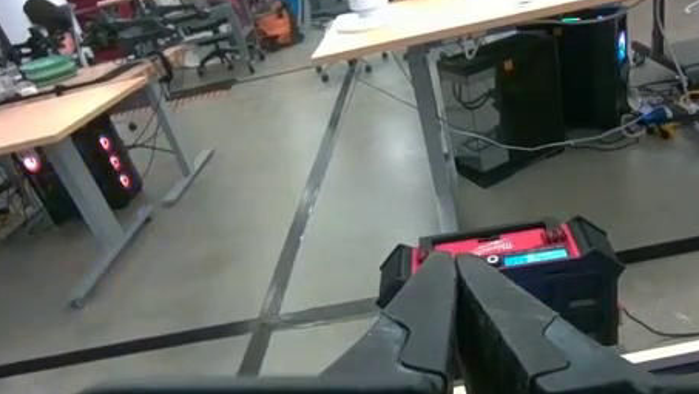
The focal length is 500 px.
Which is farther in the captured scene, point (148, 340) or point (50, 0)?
point (50, 0)

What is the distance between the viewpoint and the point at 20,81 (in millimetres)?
2782

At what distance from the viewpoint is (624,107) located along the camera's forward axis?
218.3 centimetres

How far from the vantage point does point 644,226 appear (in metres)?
1.595

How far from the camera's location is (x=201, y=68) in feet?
18.323

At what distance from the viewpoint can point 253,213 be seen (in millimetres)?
2409

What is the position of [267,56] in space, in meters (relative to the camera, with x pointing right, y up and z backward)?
(-0.865, 1.516, -5.490)

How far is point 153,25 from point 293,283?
1743 millimetres

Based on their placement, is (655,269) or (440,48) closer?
(655,269)

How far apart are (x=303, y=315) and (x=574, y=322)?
0.901 meters

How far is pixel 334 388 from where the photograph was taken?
36mm

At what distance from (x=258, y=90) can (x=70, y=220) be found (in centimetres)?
194.3

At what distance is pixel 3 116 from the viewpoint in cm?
228.3

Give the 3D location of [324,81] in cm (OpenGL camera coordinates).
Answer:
(-19.0, 94.2, -409.7)

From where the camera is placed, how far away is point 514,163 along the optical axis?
6.827ft

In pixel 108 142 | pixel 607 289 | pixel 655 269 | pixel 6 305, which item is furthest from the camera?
pixel 108 142

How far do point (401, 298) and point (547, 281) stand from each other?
1034mm

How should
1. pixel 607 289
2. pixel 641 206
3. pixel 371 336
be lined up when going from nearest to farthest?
pixel 371 336
pixel 607 289
pixel 641 206

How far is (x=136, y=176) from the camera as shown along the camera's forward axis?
2975 mm

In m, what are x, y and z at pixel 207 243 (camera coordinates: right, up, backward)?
(-0.610, -0.201, -2.271)

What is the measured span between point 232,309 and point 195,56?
4450 mm

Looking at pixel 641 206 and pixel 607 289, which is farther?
pixel 641 206

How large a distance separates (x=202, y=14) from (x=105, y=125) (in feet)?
3.511
